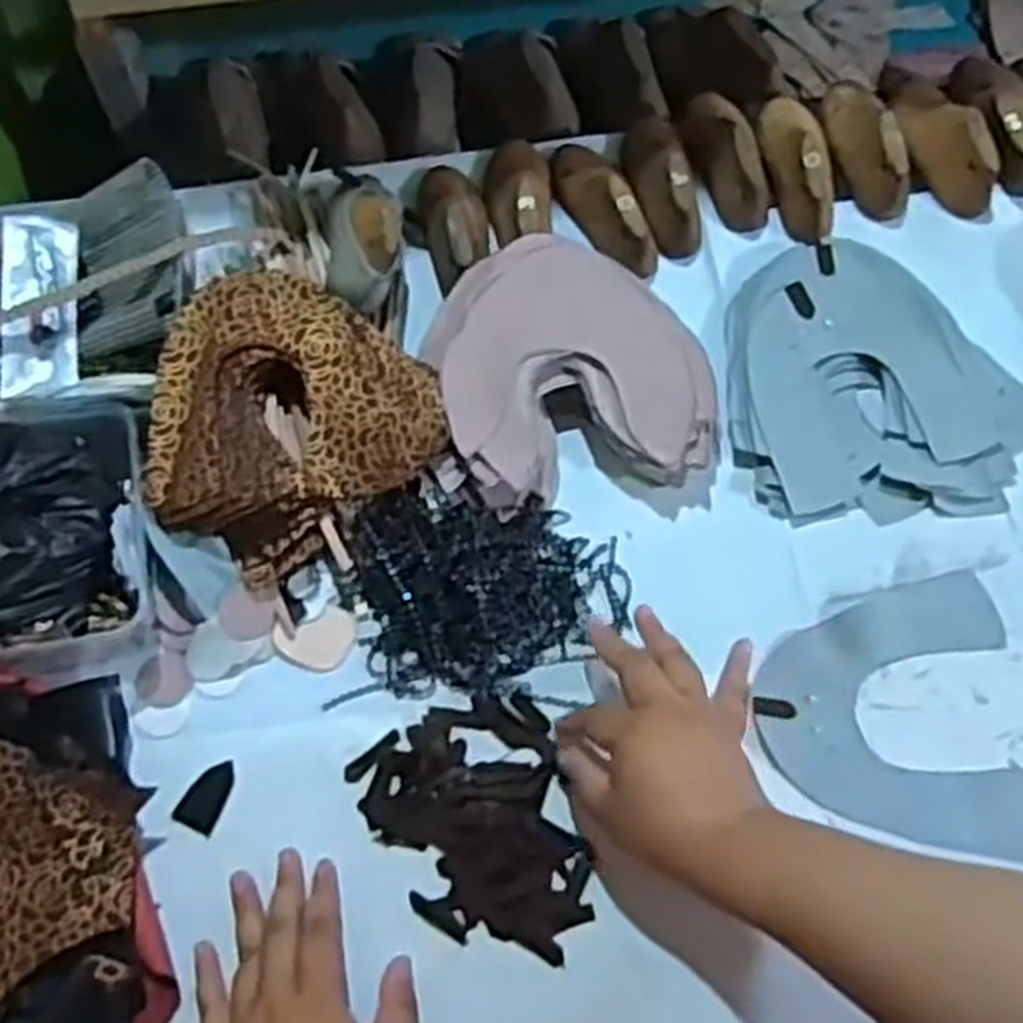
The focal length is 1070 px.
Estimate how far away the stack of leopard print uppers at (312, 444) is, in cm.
70.9
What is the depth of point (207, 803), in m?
0.637
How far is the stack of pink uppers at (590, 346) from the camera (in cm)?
73.3
